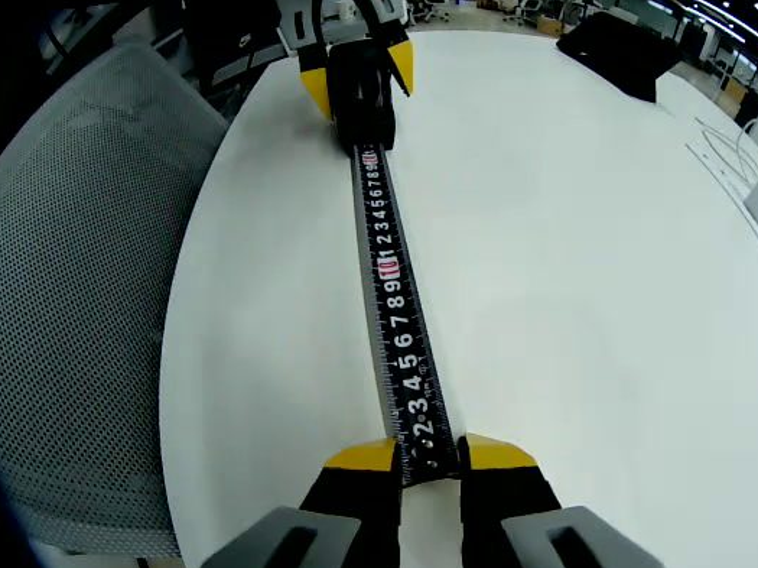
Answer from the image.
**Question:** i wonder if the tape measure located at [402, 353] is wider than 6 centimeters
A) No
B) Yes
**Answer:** A

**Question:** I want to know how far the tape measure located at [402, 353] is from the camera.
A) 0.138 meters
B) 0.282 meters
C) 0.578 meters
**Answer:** A

